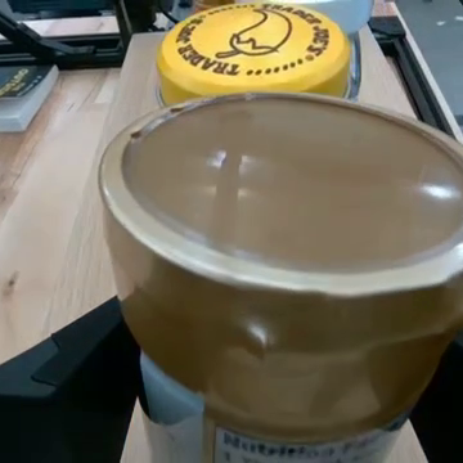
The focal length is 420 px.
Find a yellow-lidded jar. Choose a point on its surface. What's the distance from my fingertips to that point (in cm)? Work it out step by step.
Where the fingertips would meet: at (269, 307), depth: about 10.9 cm
Yellow-lidded jar: at (247, 46), depth: about 9.7 cm
Forward = object depth - fingertip depth = 9.7 - 10.9 = -1.2 cm
Right of the fingertips: about -0.6 cm
Down from the fingertips: about -6.3 cm
Total distance = sqrt(forward^2 + right^2 + down^2) = sqrt((-1.2)^2 + (-0.6)^2 + (-6.3)^2) = 6.4 cm
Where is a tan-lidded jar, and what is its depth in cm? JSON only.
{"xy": [308, 214], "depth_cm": 6.7}
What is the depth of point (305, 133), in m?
0.082
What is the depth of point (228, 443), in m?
0.069
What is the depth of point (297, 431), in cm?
6.4
